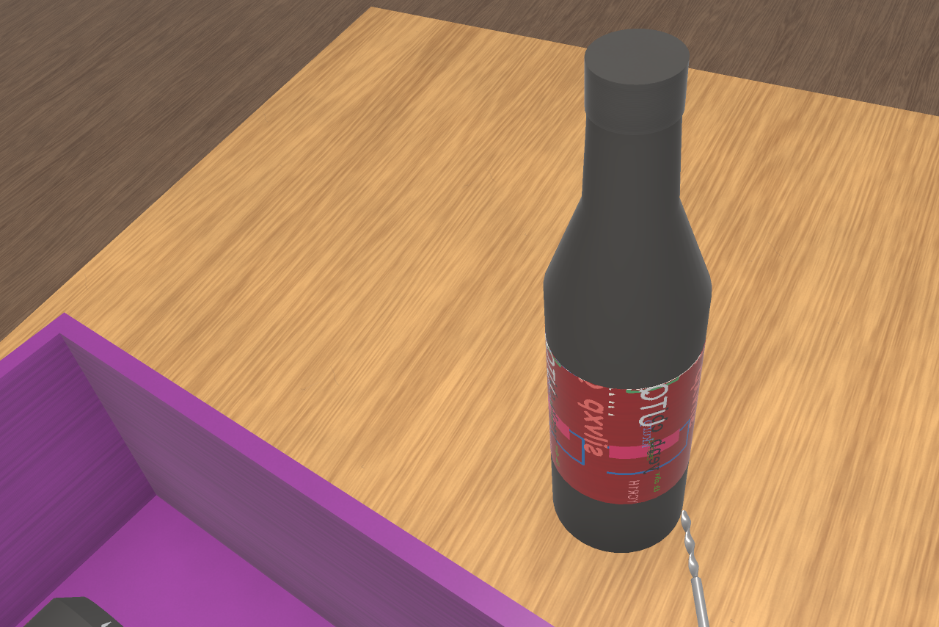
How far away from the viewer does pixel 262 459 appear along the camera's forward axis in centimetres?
32.2

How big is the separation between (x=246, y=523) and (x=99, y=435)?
0.272 feet

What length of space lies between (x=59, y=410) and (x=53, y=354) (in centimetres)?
2.7

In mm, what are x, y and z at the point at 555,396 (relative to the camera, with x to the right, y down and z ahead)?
(33, 32, 366)

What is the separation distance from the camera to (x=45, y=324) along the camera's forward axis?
1.814 feet

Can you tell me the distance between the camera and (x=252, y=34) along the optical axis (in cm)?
256.7

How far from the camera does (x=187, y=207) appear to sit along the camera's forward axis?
61.7cm

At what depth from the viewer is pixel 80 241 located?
2.019m

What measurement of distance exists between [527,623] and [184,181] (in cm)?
45.6

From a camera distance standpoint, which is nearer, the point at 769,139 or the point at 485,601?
the point at 485,601

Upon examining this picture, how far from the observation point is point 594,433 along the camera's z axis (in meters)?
0.359

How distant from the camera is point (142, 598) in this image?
420 millimetres

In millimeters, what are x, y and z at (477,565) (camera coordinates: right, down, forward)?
(4, 112, 420)

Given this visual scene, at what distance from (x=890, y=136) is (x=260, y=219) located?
1.333ft

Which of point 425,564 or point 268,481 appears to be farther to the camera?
point 268,481

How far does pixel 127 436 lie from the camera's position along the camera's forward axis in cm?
41.7

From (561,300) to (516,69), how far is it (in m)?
0.408

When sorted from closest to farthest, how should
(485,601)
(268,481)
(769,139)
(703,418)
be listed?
(485,601) < (268,481) < (703,418) < (769,139)

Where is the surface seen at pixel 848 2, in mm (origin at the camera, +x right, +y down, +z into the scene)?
(967, -793, 2406)

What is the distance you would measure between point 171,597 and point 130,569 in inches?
1.06

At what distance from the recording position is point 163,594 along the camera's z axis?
0.421m

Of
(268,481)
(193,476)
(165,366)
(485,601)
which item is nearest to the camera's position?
(485,601)
